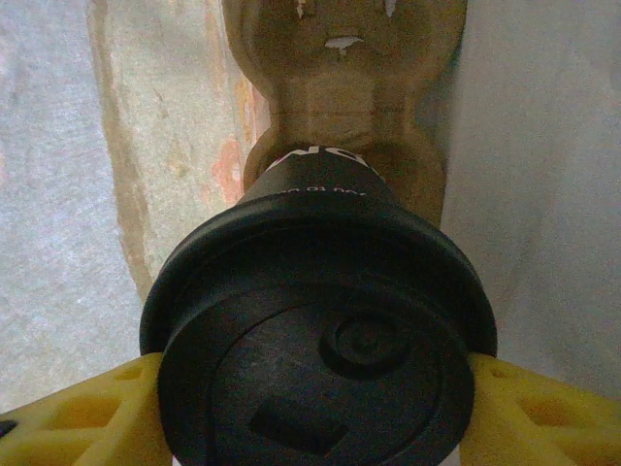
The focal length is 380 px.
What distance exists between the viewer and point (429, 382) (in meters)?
0.076

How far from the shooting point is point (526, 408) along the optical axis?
0.068m

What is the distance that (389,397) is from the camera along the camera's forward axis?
78 millimetres

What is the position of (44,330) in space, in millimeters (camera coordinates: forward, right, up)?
(255, -182, -64)

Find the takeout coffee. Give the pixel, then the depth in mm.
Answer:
(320, 340), 72 mm

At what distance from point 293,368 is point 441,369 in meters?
0.029

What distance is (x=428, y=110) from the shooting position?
20.5cm

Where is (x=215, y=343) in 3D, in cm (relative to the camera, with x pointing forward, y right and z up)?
(7.1, -1.8, -2.0)

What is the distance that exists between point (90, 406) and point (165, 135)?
0.115m

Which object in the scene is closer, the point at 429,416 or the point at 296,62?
the point at 429,416

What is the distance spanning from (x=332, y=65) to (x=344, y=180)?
0.108m

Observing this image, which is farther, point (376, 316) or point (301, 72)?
point (301, 72)

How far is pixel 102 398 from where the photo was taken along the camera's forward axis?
7.1cm

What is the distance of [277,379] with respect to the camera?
0.249ft

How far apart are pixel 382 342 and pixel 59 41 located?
110mm

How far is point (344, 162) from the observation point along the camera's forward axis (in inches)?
5.17

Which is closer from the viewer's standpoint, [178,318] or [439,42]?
[178,318]

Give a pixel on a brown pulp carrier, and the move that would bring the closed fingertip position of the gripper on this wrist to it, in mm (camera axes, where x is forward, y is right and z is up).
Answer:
(354, 58), offset (99, 20, 125)

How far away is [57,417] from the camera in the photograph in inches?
2.69
